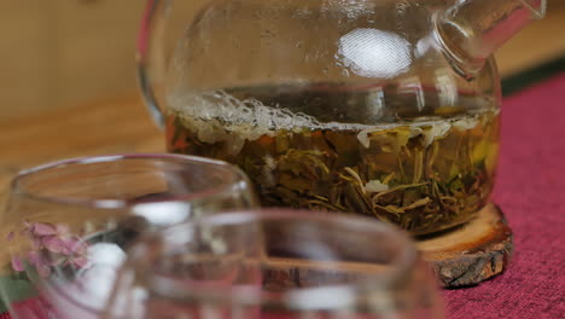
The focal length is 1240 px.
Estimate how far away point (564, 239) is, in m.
0.495
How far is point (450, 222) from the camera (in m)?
0.472
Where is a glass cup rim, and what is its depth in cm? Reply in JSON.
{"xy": [292, 293], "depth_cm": 28.7}
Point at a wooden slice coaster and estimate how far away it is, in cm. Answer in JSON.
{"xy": [440, 250], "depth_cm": 45.5}
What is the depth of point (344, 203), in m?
0.451
